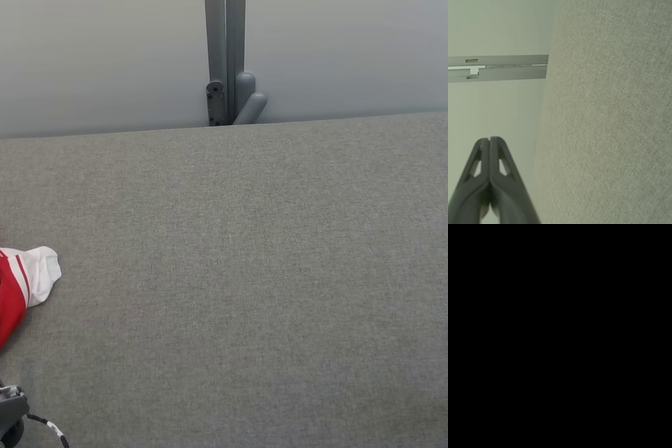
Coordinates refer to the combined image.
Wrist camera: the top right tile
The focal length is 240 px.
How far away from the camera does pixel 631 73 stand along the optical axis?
21.3cm

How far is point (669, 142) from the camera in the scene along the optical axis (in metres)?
0.18

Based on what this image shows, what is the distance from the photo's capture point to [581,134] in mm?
288

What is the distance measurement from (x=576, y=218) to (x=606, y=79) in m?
0.17

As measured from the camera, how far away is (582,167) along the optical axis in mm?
286

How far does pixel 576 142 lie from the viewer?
0.30 metres

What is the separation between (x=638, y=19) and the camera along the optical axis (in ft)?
0.68

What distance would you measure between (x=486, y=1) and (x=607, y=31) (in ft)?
1.48

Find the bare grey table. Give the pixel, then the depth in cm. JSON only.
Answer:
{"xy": [670, 145], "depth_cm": 18.2}

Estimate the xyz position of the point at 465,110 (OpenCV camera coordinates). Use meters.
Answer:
(-0.277, -0.007, 0.690)

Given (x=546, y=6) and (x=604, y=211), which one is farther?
(x=546, y=6)

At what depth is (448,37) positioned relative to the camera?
0.59 meters

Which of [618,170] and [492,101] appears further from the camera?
[492,101]

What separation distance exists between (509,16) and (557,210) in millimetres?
483

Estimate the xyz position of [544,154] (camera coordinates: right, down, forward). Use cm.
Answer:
(-2.5, 7.1, 41.9)

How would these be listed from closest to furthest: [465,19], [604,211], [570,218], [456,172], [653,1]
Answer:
[653,1] → [604,211] → [570,218] → [465,19] → [456,172]

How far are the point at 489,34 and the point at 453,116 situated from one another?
0.855 ft

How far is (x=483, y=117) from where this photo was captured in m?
0.72
